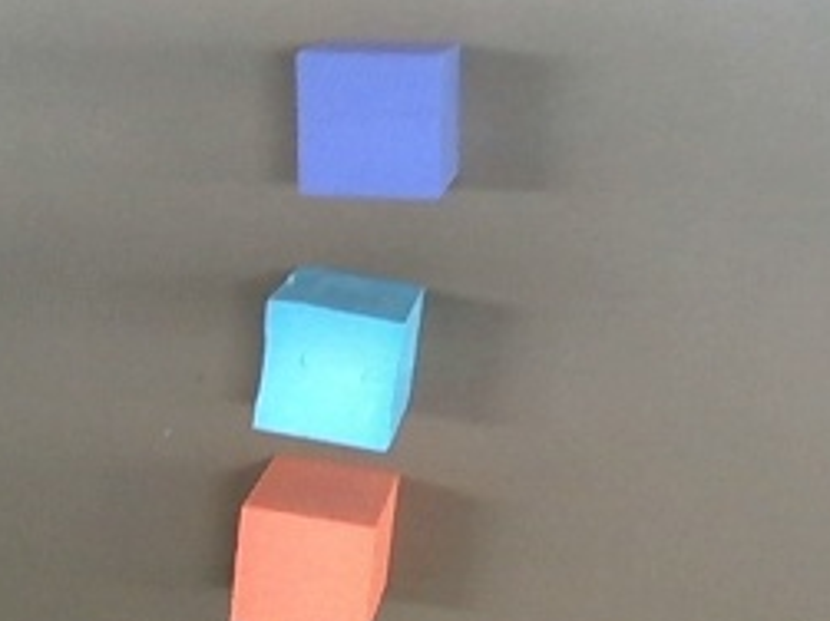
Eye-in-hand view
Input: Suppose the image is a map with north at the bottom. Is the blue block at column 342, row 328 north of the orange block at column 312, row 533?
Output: No
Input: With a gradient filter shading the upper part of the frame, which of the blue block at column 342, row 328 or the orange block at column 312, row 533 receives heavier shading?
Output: The blue block
